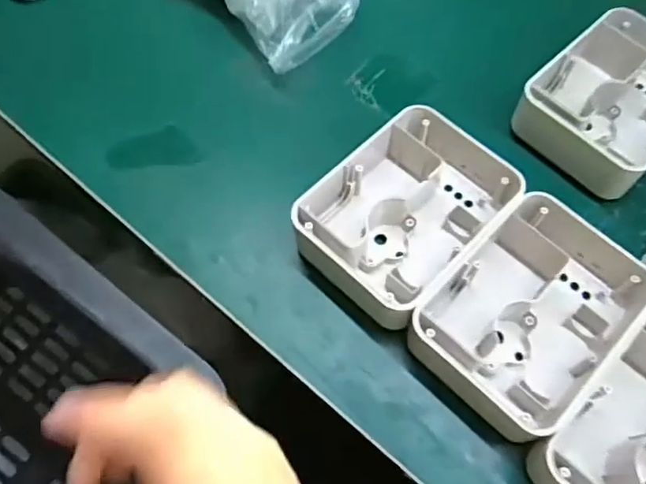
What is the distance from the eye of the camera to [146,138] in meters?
0.436

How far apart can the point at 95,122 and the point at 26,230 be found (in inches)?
6.62

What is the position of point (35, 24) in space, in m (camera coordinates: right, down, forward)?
(-0.229, -0.173, 0.479)

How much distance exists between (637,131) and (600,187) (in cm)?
7.2

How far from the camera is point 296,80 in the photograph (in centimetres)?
45.5

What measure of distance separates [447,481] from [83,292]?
22.7cm

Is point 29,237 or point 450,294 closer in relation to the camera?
point 29,237

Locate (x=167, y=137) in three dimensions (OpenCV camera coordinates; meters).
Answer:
(-0.114, -0.077, 0.437)

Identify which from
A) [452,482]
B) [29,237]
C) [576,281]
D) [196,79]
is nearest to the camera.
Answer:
[29,237]

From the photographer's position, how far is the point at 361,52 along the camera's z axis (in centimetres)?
47.1

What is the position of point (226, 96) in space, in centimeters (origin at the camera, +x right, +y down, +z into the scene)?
(-7.3, -11.0, 44.9)

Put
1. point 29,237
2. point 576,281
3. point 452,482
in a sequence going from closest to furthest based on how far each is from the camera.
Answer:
point 29,237
point 452,482
point 576,281

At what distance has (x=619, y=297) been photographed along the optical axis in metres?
0.368

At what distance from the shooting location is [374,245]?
39.0 centimetres

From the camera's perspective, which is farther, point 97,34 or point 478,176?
point 97,34

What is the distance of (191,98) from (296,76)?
82mm

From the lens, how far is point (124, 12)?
484 mm

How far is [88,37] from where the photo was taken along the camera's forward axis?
0.475 meters

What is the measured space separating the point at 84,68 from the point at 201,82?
3.65 inches

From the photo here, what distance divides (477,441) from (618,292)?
5.20 inches

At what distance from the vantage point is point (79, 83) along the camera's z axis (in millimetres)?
457

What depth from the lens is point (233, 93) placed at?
45.0cm
